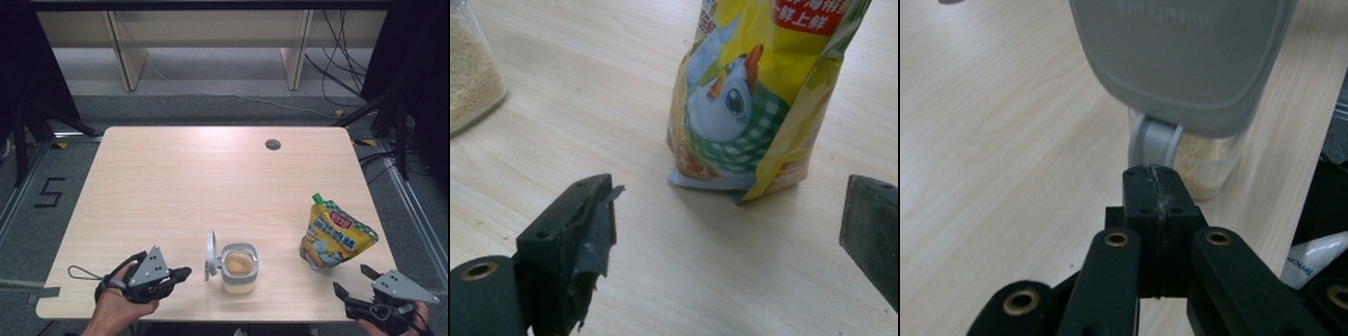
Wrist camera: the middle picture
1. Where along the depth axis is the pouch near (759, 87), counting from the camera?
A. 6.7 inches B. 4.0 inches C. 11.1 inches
B
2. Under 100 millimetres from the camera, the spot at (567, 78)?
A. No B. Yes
A
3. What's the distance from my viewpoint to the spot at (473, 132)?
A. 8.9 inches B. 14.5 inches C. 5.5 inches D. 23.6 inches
A
